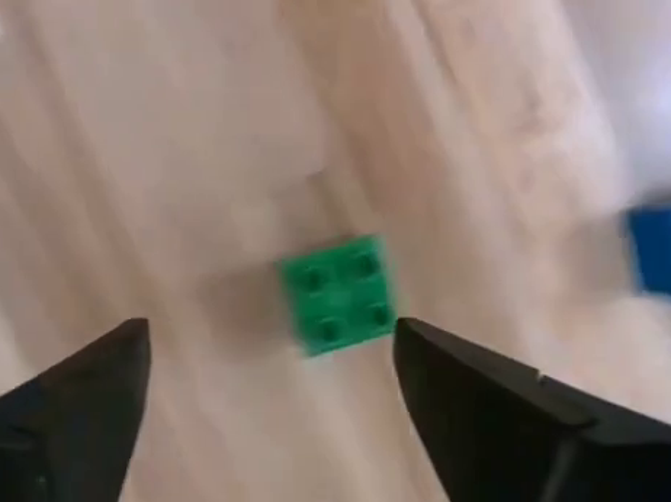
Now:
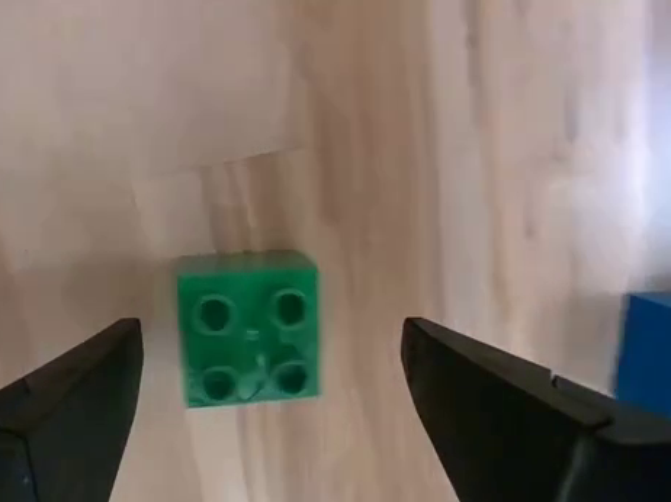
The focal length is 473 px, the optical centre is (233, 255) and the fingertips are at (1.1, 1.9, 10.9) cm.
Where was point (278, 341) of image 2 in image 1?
[363, 296]
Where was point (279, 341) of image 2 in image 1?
[364, 296]
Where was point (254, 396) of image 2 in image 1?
[357, 332]
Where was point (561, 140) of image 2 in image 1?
[525, 111]
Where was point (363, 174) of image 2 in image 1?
[389, 170]
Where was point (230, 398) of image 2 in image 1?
[340, 338]
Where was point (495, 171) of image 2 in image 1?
[484, 145]
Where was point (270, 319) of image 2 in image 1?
[353, 280]
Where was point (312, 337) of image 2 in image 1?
[386, 287]
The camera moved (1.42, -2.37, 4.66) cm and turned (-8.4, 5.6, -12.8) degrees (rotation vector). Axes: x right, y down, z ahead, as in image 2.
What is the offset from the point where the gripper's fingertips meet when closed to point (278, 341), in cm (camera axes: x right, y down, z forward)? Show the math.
Match in image 1: (363, 296)
Lens distortion: small
With the camera's turn undone = (363, 296) rotated by (8.4, -5.6, 12.8) degrees = (310, 249)
Disparity in y = 249 - 341 = -92 px
Pixels from centre = 249 - 255 = -6 px
Depth = (focal length * move down - pixels from centre * move ahead) / disparity = (473 * (-2.37) - (-6) * 4.66) / (-92) = (-1121.01 - (-27.96)) / (-92) = -1093.05 / (-92) = 11.9 cm
Right of the camera = (x - centre x) * depth / focal length = (278 - 233) * 11.9 / 473 = 1.1 cm
Down from the camera = (y - centre y) * depth / focal length = (341 - 255) * 11.9 / 473 = 2.2 cm
From the fingertips = (right, down, depth) - fingertips = (1.1, 2.2, 11.9) - (1.1, 1.9, 10.9) = (0.0, 0.3, 1.0) cm
Would closing now pinch that exact spot? maybe
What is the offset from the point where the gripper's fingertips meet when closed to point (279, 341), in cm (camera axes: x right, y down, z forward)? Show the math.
Match in image 1: (364, 296)
Lens distortion: small
With the camera's turn undone = (364, 296) rotated by (8.4, -5.6, 12.8) degrees = (311, 249)
Disparity in y = 249 - 341 = -92 px
Pixels from centre = 249 - 255 = -6 px
Depth = (focal length * move down - pixels from centre * move ahead) / disparity = (473 * (-2.37) - (-6) * 4.66) / (-92) = (-1121.01 - (-27.96)) / (-92) = -1093.05 / (-92) = 11.9 cm
Right of the camera = (x - centre x) * depth / focal length = (279 - 233) * 11.9 / 473 = 1.2 cm
Down from the camera = (y - centre y) * depth / focal length = (341 - 255) * 11.9 / 473 = 2.2 cm
From the fingertips = (right, down, depth) - fingertips = (1.2, 2.2, 11.9) - (1.1, 1.9, 10.9) = (0.1, 0.3, 1.0) cm
Would closing now pinch that exact spot? maybe
